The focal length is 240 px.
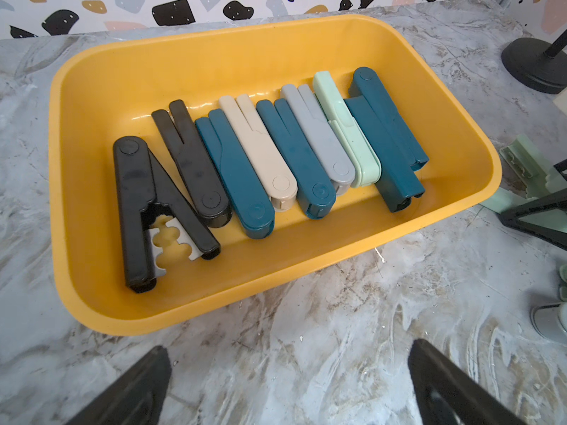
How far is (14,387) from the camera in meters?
0.169

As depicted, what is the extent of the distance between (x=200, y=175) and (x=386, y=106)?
0.221m

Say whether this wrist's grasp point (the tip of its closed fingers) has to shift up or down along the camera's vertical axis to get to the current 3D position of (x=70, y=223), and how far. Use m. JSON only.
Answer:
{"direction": "up", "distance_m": 0.047}

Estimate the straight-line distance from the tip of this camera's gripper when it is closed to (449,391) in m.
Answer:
0.055

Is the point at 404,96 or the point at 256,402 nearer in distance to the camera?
the point at 256,402

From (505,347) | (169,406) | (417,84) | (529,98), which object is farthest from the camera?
(529,98)

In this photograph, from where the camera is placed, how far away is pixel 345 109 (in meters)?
0.266

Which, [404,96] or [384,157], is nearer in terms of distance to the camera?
[384,157]

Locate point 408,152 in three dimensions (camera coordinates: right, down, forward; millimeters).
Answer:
(134, -60, 257)

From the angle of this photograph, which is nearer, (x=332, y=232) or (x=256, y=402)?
(x=256, y=402)

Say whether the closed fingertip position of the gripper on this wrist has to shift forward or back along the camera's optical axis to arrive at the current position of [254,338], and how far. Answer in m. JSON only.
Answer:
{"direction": "forward", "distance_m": 0.103}

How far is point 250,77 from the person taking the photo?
11.13 inches

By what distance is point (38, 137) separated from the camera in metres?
0.258

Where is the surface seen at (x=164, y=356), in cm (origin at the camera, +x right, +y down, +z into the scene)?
(-4.5, 5.2, 8.9)

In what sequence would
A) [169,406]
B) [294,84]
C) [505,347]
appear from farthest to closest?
[294,84], [505,347], [169,406]

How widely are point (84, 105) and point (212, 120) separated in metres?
0.110

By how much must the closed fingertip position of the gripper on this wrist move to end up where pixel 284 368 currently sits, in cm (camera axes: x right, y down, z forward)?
(0.0, 6.5, 9.6)

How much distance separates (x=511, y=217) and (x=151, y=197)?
0.365 m

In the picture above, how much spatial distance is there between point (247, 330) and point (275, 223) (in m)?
0.094

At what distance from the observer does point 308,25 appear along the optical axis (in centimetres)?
26.8

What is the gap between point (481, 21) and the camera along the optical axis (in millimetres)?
455

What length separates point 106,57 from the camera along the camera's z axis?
0.219m

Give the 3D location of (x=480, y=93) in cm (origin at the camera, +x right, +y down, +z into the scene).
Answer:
(29.9, -16.8, 36.5)

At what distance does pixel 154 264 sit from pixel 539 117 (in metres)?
0.538

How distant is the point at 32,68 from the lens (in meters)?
0.296

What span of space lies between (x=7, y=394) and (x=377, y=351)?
28.1 centimetres

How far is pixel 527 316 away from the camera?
227 millimetres
